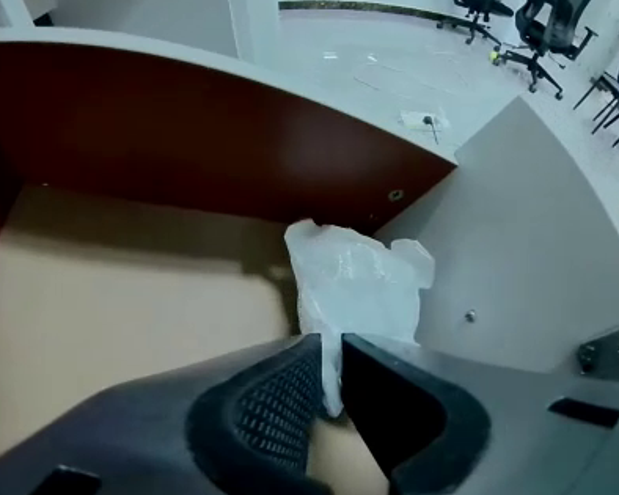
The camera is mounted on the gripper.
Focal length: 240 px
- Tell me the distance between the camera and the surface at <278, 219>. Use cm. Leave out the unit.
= 17.2
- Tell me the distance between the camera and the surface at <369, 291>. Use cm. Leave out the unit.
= 12.5
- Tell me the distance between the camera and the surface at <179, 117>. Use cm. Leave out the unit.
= 9.0
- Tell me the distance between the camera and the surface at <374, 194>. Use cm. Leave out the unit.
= 15.2
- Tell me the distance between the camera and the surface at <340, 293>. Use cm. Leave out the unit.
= 12.4
